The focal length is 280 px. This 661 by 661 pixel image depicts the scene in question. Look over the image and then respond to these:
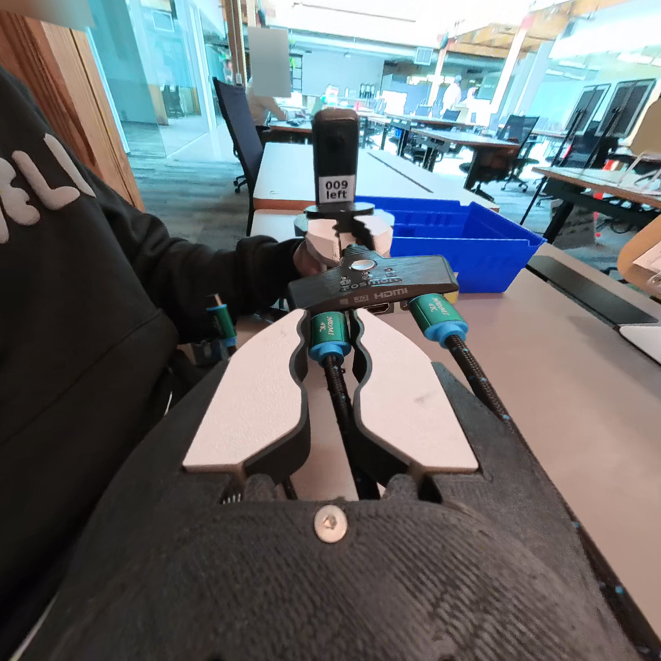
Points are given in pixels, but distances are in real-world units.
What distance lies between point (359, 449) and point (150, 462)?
5.0 centimetres

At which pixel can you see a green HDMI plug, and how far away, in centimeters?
(328, 332), 13.0 centimeters

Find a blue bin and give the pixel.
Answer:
[458,236]

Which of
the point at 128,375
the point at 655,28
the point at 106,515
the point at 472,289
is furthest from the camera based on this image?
the point at 655,28

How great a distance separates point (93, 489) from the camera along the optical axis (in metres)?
0.21

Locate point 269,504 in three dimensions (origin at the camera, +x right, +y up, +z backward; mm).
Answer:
(-12, -33, -53)

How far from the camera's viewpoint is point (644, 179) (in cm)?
169.0

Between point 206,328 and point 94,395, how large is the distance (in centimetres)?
16.0

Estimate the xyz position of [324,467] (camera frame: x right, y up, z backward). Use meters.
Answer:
(-0.005, -0.118, -0.240)

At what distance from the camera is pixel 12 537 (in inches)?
6.51

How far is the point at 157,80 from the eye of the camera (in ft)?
13.58

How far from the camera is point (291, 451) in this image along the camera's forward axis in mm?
71

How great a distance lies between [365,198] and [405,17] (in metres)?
6.94

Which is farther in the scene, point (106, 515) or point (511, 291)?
point (511, 291)

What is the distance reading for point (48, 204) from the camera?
0.24 m

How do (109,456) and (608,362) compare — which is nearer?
(109,456)

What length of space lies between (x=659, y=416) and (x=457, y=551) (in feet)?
1.45

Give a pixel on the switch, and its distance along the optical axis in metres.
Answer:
(372, 279), 0.154 metres

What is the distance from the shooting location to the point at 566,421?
298mm

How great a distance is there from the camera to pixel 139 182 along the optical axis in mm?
3330
